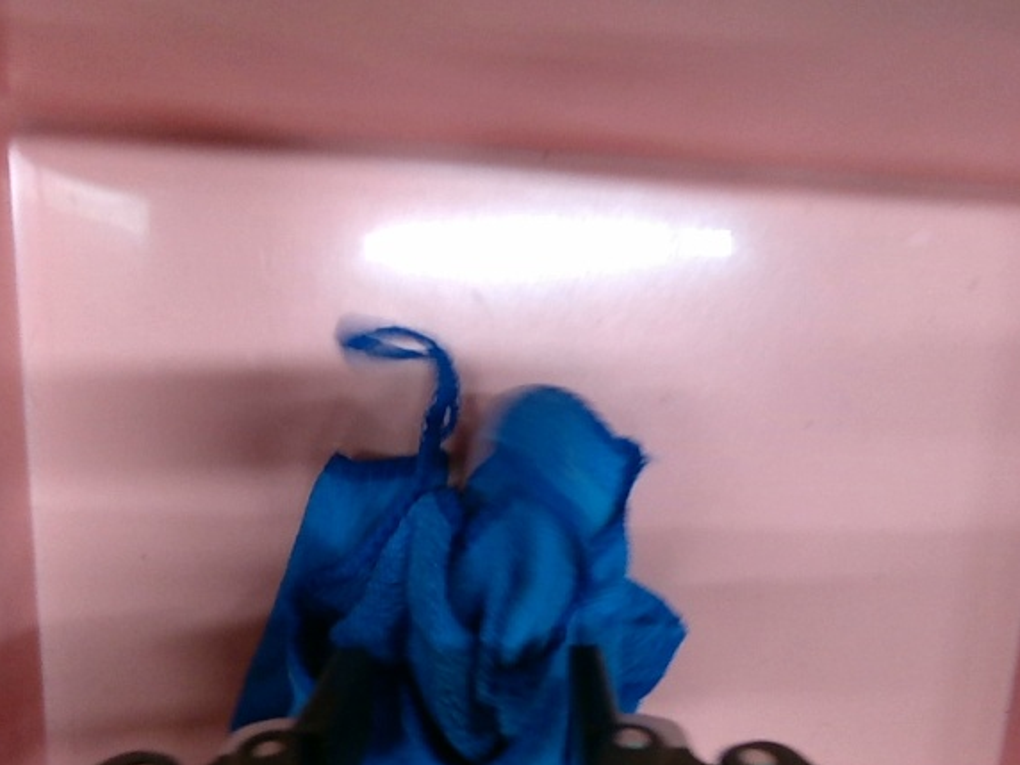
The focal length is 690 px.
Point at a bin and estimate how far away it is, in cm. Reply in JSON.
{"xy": [776, 227], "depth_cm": 18.4}
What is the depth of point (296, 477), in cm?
18.8
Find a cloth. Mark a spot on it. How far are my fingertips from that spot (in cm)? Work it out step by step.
Where the fingertips would meet: pixel (467, 682), depth ≈ 16.4 cm
Cloth: pixel (469, 587), depth ≈ 15.2 cm
Forward = object depth - fingertip depth = 15.2 - 16.4 = -1.2 cm
Right of the fingertips ≈ 0.1 cm
Down from the fingertips ≈ -2.5 cm
Straight-line distance = sqrt(forward^2 + right^2 + down^2) = sqrt((-1.2)^2 + 0.1^2 + (-2.5)^2) = 2.8 cm
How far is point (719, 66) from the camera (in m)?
0.13
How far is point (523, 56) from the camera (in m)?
0.13
